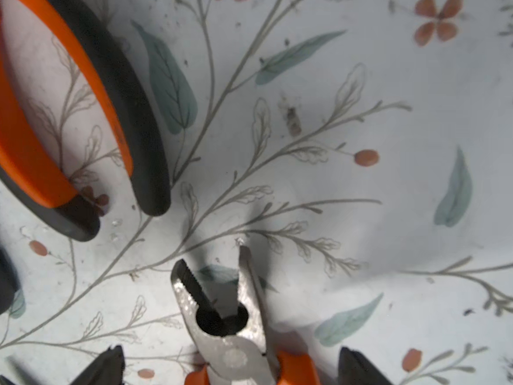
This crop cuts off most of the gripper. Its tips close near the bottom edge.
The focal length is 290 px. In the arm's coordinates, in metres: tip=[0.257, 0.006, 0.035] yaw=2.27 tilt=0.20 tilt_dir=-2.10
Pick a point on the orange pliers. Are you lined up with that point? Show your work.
Orange pliers: at (224, 325)
Where the gripper would land: (238, 338)
Offset right in the picture ≈ -0.005 m
Offset up in the picture ≈ 0.000 m
Picture right, in the arm's axes = (cos(yaw), sin(yaw)) = (cos(2.27), sin(2.27)) = (-0.644, 0.765)
Picture up, in the arm's axes = (-sin(yaw), cos(yaw)) = (-0.765, -0.644)
Move = offset right × picture right + offset up × picture up = -0.005 × (-0.644, 0.765) + 0.000 × (-0.765, -0.644) = (0.003, -0.004) m
New position = tip + move = (0.257, 0.006) + (0.003, -0.004) = (0.260, 0.002) m
Length of the move = √(0.003² + (-0.004)²) = 0.005 m
Lined up (within 0.02 m)? 0.005 < 0.02, so yes
